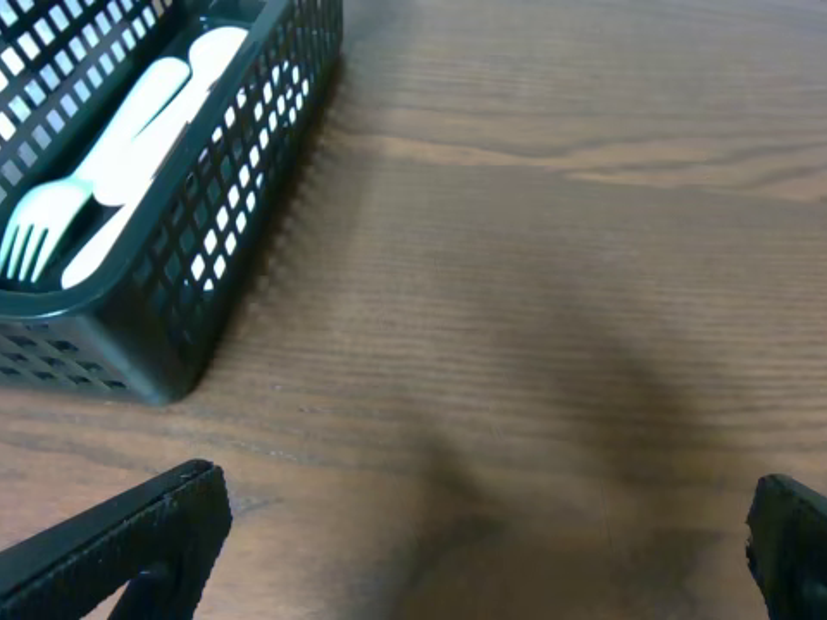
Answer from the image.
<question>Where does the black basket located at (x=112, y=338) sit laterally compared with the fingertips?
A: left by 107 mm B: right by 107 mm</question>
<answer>A</answer>
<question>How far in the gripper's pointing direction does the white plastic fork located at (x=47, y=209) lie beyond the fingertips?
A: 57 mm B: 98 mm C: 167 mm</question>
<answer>C</answer>
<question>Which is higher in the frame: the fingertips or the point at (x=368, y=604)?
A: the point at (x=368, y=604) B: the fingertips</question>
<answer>B</answer>
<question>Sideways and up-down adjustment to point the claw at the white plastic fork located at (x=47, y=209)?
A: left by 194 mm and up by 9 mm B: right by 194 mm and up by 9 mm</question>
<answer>A</answer>
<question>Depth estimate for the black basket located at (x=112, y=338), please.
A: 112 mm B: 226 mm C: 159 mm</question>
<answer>C</answer>
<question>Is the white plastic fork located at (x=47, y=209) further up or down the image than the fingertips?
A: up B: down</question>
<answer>A</answer>
